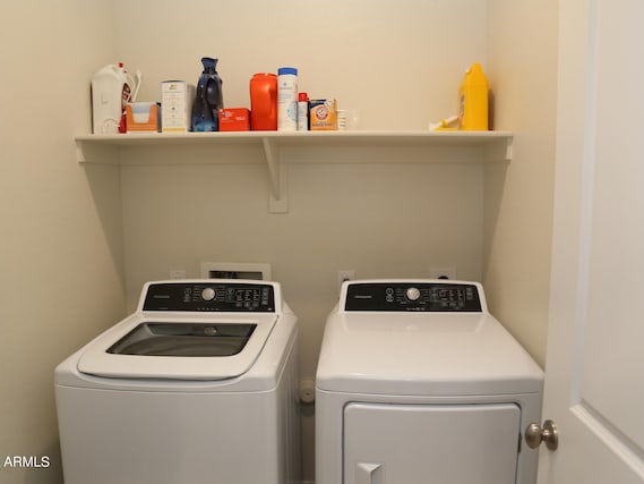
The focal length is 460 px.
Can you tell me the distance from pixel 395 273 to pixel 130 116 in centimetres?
132

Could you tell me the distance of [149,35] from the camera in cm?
208

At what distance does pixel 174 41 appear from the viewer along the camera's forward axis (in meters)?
2.08

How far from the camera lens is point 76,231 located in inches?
70.4

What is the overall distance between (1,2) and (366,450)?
171 cm

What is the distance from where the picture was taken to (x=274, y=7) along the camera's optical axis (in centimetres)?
204

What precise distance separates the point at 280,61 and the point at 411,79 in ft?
1.95

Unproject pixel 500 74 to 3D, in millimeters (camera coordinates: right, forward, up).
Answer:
(710, 1801, 665)

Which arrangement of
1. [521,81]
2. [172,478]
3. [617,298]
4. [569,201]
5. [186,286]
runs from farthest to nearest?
1. [186,286]
2. [521,81]
3. [172,478]
4. [569,201]
5. [617,298]

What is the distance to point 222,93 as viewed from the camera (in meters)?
1.96

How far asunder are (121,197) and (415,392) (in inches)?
63.7

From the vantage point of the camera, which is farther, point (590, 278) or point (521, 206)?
point (521, 206)

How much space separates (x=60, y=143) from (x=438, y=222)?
1.57m

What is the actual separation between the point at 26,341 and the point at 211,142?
39.8 inches

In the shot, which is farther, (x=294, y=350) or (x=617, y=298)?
(x=294, y=350)

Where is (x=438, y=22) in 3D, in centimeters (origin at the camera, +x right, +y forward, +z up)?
(51, 200, 96)

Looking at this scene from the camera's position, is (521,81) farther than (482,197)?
No

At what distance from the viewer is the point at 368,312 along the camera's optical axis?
1.80 meters

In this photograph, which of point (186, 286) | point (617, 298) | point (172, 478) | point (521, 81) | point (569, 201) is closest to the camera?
point (617, 298)

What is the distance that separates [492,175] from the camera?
6.31 ft

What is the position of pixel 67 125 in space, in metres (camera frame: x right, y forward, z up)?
(-0.96, 1.74, 0.44)

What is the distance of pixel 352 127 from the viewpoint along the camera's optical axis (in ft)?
6.70

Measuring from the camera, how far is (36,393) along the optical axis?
1556 mm
